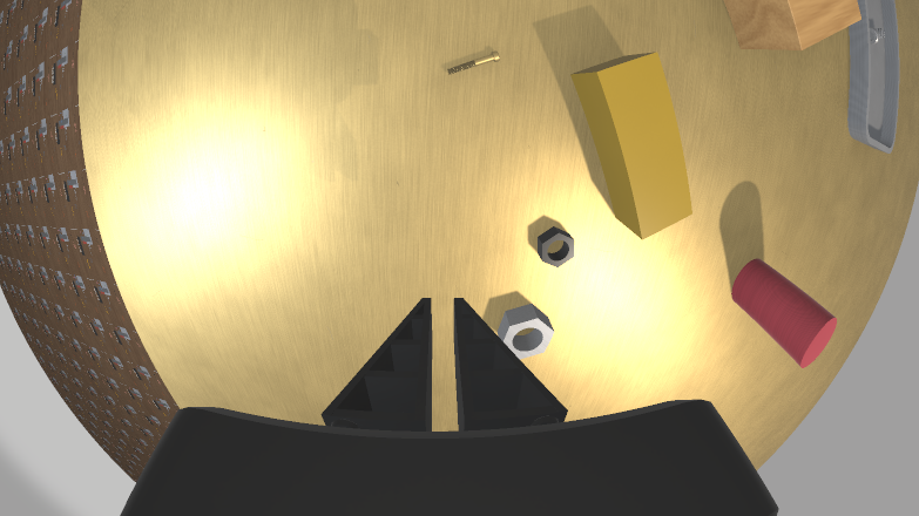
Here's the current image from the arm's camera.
Question: How far would my fingertips travel in a straight line to get to the bolt located at (475, 62)?
Answer: ~99 millimetres

Question: sideways and vertical correction to aim the gripper at the block located at (636, 141)?
Answer: right: 76 millimetres, then up: 55 millimetres

Question: Relative to my gripper, is the cylinder on the left or the right?
Answer: right

Question: I need to center on the nut located at (531, 339). Shift left or right?
Answer: right

Question: can u tell if the spot at pixel (316, 120) is left or right of gripper
Answer: left

Question: What lateral and vertical jog brings the TCP onto the line toward the spot at pixel (770, 365)?
Answer: right: 345 millimetres, then down: 155 millimetres

Question: Up or down, going by the wrist camera, to point the end effector at the nut located at (531, 339)?
Answer: down

